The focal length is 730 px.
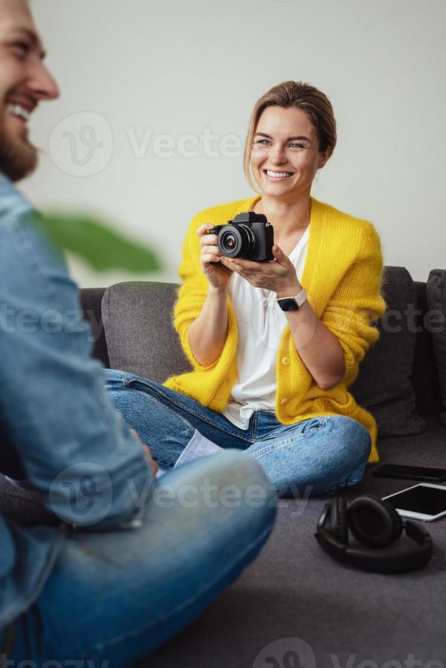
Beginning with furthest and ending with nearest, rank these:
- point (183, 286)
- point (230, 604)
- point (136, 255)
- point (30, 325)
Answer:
point (183, 286)
point (230, 604)
point (30, 325)
point (136, 255)

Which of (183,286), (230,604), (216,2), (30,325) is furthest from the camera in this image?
(216,2)

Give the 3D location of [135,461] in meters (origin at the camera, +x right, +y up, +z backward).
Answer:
(-0.09, -0.13, -0.76)

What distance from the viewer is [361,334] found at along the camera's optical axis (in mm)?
1785

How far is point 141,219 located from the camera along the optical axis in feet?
8.27

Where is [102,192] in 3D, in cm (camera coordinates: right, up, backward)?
(-42, 49, -252)

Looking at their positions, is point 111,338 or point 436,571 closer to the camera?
point 436,571

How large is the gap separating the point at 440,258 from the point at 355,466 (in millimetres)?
1106

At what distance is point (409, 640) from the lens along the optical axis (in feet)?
3.33

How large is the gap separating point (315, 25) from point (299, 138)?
2.52ft

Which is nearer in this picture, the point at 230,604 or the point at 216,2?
the point at 230,604

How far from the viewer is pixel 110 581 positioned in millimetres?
765

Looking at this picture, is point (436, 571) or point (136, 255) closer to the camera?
point (136, 255)

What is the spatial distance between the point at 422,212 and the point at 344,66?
544 millimetres

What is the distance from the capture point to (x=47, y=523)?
1.18 metres

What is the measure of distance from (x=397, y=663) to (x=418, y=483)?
0.80 metres

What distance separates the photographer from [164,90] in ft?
8.06

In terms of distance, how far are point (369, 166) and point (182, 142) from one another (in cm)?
63

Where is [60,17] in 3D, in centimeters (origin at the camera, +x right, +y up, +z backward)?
(-54, 105, -241)

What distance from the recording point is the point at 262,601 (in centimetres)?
112

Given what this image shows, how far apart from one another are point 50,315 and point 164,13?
2.03 m

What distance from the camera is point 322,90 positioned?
2394 mm

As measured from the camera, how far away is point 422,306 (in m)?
2.25
